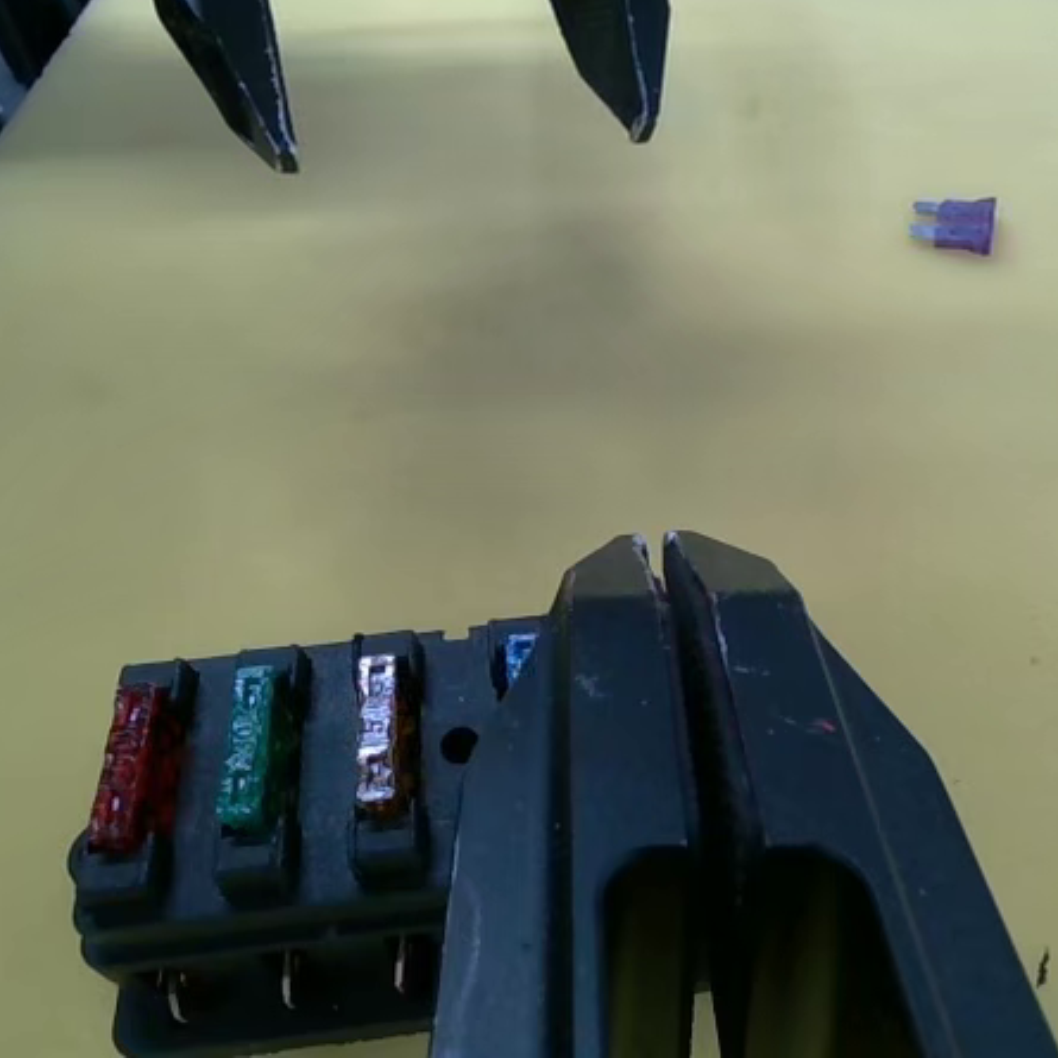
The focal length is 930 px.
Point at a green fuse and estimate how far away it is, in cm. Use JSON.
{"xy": [260, 738], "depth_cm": 11.7}
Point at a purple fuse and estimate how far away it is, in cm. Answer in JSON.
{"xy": [964, 224], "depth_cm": 22.3}
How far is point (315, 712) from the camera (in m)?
0.13
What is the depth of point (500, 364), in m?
0.20
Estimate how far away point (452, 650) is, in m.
0.13
